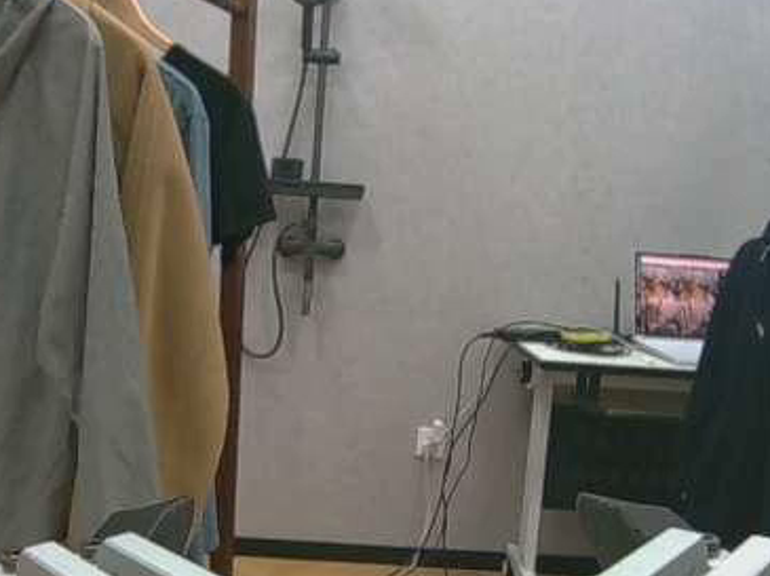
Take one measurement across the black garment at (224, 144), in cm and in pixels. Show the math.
Real size ≈ 24.0 cm
Edge pixels: (203, 61), (248, 237)
Size in the image = √((248 − 203)² + (237 − 61)²) = 182 px
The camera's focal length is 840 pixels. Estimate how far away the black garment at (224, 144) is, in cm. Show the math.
Depth = focal length × real size ÷ size in the image = 840 × 24.0 ÷ 182 = 110.8 cm
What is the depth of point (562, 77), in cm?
237.6
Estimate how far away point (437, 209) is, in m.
2.417
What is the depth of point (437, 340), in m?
2.464
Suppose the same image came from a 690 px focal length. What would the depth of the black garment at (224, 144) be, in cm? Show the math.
Depth = focal length × real size ÷ size in the image = 690 × 24.0 ÷ 182 = 91.0 cm
